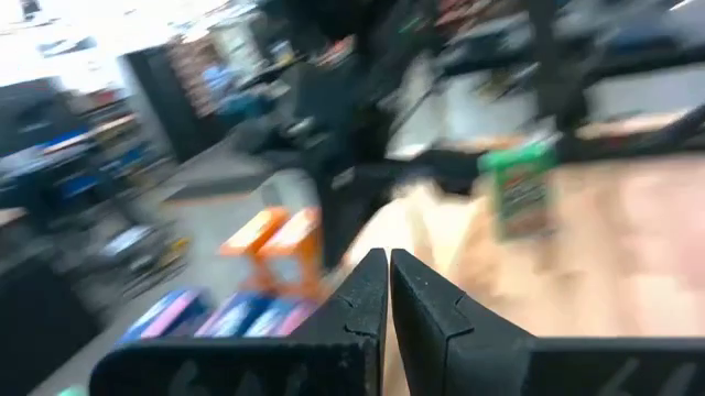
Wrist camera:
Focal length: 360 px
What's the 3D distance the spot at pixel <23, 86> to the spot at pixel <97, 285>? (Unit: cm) About 149.0 centimeters
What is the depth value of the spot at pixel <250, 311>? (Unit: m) About 0.263 meters
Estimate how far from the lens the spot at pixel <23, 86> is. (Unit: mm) About 2394 millimeters
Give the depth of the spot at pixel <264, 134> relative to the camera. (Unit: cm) About 26.1 centimeters
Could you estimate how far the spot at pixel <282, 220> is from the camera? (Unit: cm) About 39.9 centimeters
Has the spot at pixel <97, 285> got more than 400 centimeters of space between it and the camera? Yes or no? No
